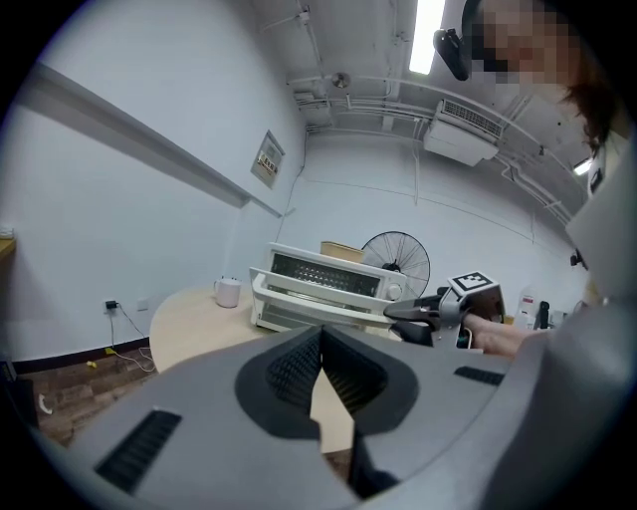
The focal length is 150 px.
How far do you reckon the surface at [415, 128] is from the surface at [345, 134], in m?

1.10 meters

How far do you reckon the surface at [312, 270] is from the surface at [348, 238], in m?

1.60 meters

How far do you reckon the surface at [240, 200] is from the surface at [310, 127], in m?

1.82 meters

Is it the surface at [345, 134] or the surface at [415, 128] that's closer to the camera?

The surface at [415, 128]

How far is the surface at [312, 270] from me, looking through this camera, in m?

0.42 meters

